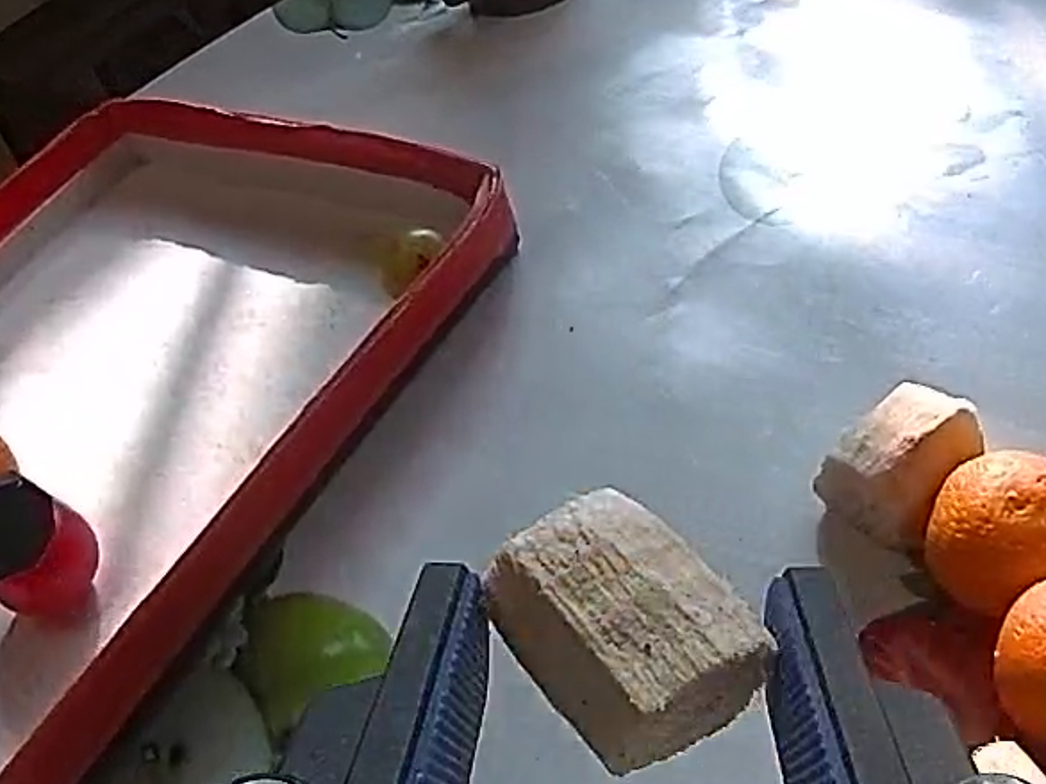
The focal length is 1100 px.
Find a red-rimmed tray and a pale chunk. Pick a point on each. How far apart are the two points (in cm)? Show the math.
Red-rimmed tray: pixel (177, 329), depth ≈ 34.0 cm
Pale chunk: pixel (623, 627), depth ≈ 11.3 cm
Difference across the image ≈ 14.7 cm
Depth difference = 34.0 - 11.3 = 22.7 cm
Straight-line distance = √(difference across the image² + depth difference²) = √(14.7² + 22.7²) = 27.0 cm
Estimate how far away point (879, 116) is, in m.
0.360
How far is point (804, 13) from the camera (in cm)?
42.2
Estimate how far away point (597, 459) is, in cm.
27.6
